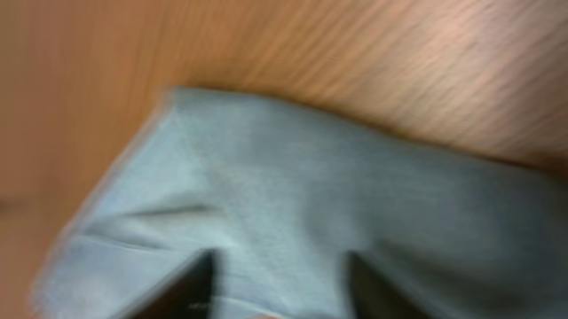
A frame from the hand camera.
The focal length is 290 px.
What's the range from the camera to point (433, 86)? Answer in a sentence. Its depth is about 124 mm.
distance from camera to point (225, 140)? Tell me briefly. Approximately 212 mm.
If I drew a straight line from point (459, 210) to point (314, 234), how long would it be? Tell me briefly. Estimated: 82 mm.
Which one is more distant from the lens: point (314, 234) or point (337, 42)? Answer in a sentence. My answer is point (314, 234).
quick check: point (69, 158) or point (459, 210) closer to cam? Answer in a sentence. The nearer one is point (459, 210).
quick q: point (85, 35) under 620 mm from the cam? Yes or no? yes
